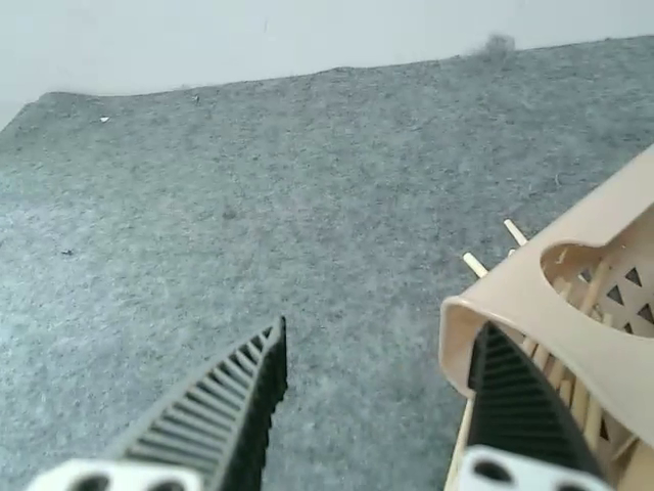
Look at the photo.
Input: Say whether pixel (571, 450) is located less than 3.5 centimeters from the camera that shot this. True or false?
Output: False.
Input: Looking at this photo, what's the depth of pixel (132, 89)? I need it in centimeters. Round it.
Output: 48 centimeters.
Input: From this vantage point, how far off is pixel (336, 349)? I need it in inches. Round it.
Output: 10 inches.
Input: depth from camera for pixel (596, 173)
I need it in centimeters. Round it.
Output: 31 centimeters.
